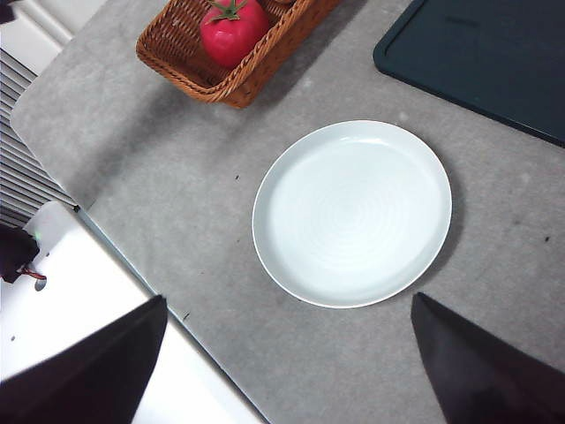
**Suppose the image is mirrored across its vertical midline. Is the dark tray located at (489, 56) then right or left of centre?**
left

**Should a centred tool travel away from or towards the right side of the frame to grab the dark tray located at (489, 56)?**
towards

